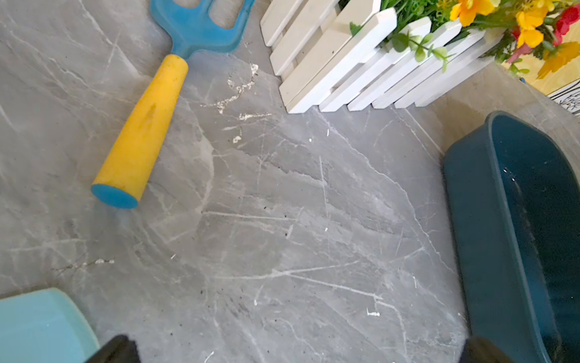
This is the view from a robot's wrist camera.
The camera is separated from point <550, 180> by 40.0 cm.
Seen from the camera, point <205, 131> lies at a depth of 24.6 cm.
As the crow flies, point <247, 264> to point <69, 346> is 10.2 cm.
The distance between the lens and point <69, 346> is 17.0 cm.
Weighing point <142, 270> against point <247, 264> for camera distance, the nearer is point <142, 270>.
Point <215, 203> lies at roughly 23.3 cm from the camera.
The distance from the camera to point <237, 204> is 24.1 cm.
